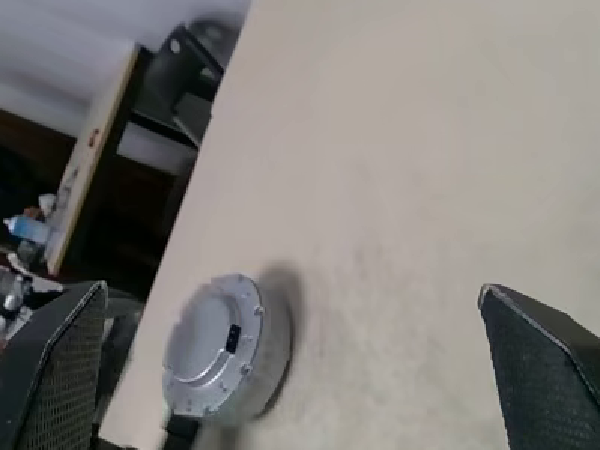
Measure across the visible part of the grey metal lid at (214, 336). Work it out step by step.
Physical span ~ 8.9 cm
Endpoints: (192, 416), (233, 274)
Span in pixels = sqrt((233 - 192)**2 + (416 - 274)**2) = 148 px
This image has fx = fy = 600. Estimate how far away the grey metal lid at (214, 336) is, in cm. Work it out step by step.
Depth = focal length * physical span / span in pixels = 600 * 8.9 / 148 = 36.1 cm
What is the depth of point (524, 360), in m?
0.088
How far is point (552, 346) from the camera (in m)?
0.080
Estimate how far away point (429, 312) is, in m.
0.253
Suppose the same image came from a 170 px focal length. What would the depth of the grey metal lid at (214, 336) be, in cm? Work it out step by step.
Depth = focal length * physical span / span in pixels = 170 * 8.9 / 148 = 10.2 cm
